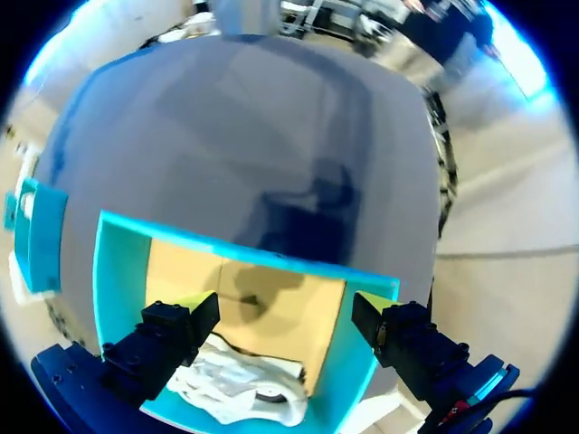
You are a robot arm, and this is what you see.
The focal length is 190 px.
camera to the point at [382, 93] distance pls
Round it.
40 cm.

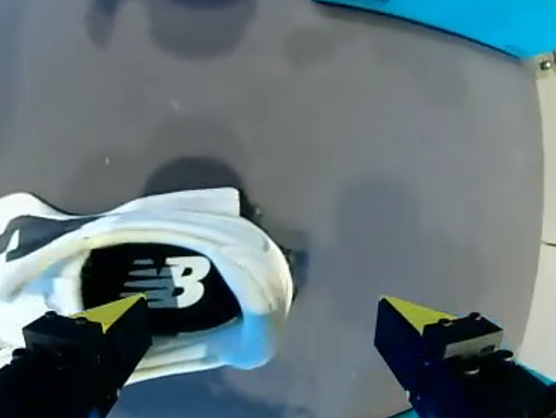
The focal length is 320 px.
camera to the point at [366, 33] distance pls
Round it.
23 cm.

